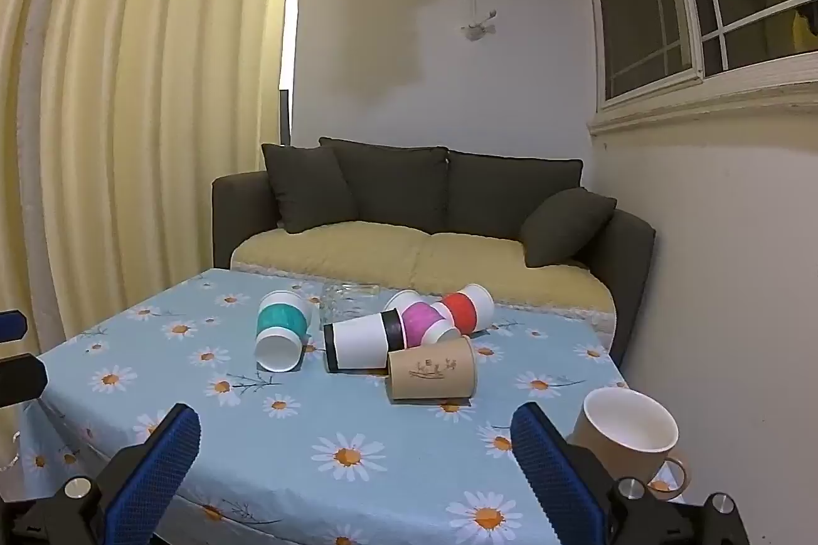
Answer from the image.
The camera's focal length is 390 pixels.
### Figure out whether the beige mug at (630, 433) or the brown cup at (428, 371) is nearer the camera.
beige mug

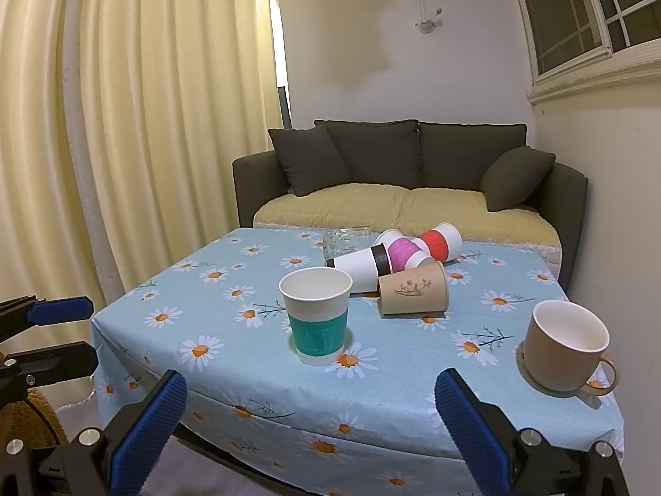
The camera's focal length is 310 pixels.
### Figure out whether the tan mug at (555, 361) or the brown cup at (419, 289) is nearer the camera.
tan mug

